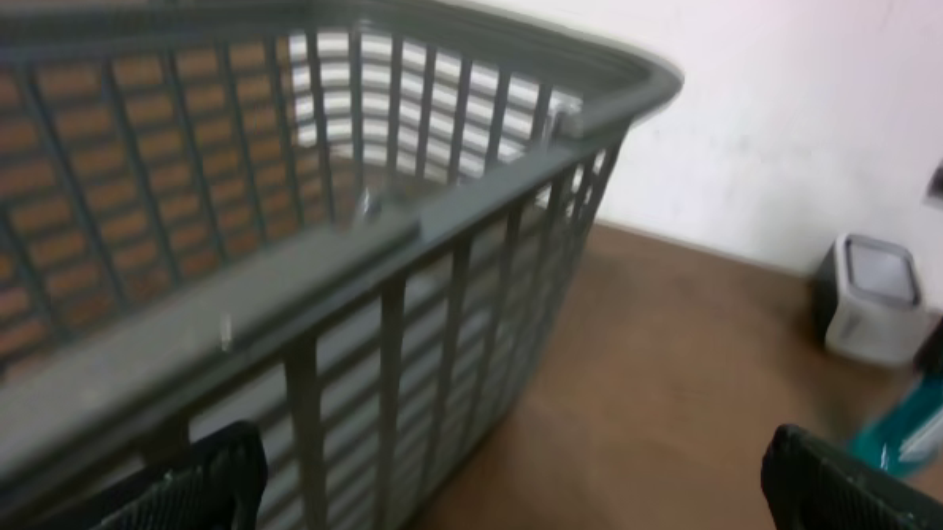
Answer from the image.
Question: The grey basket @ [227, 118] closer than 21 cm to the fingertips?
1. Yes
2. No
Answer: 2

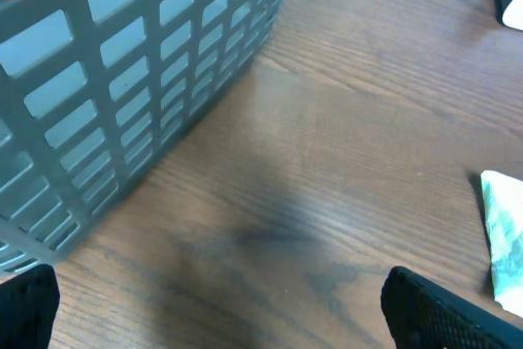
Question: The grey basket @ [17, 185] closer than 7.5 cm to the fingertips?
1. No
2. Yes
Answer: 1

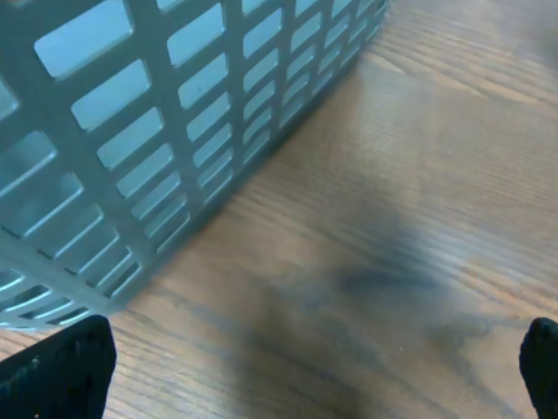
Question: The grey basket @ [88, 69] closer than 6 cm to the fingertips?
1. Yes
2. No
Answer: 2

